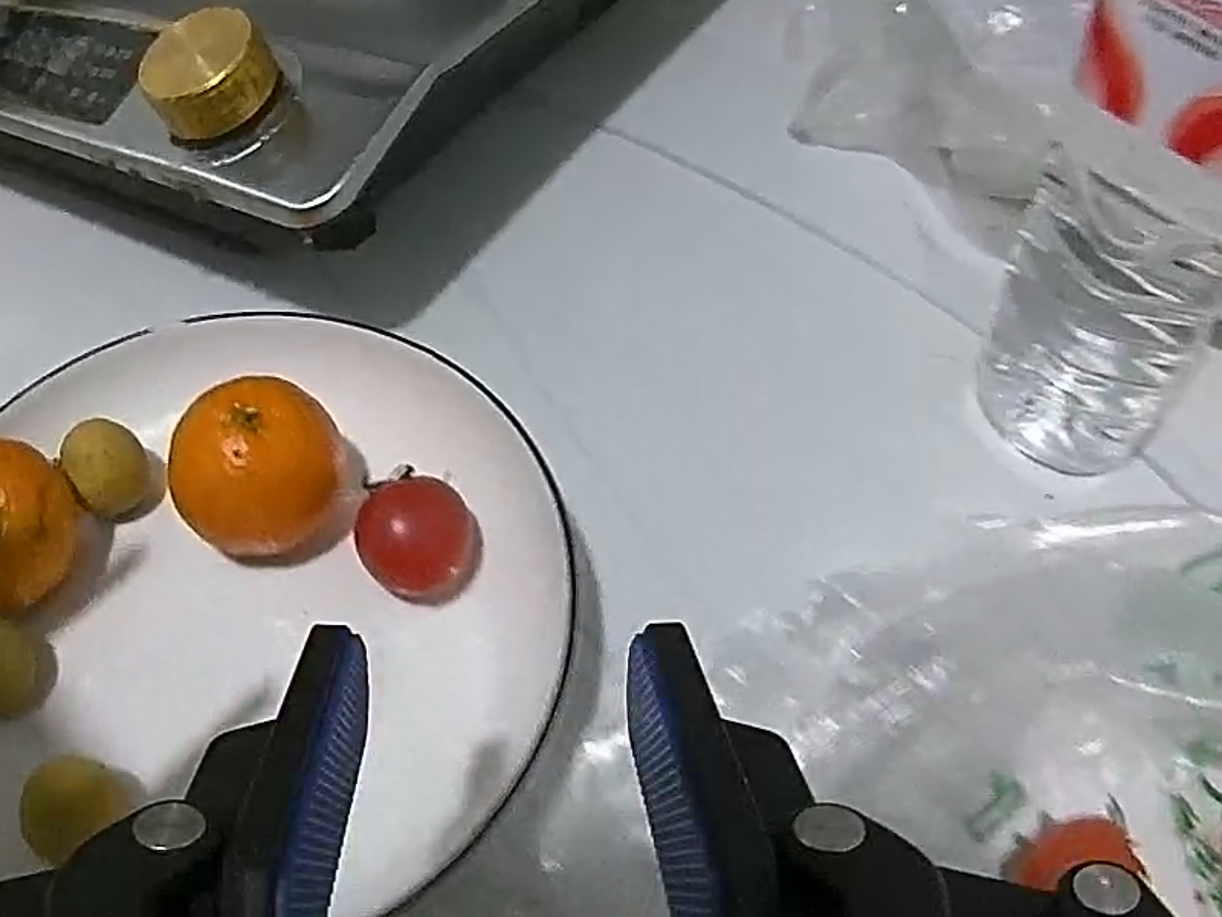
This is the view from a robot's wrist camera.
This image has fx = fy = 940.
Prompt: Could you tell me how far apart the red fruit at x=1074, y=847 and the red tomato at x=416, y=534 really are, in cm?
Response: The Euclidean distance from the red fruit at x=1074, y=847 to the red tomato at x=416, y=534 measures 16.5 centimeters.

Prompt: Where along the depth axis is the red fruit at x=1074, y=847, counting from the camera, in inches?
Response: The camera sees the red fruit at x=1074, y=847 at a depth of 6.1 inches.

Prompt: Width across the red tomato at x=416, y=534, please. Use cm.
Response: To fit around the red tomato at x=416, y=534, the fingers should spread 3.2 centimeters.

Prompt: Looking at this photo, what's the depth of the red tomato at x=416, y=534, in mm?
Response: From the viewpoint of this photo, the red tomato at x=416, y=534 is 213 millimeters away.

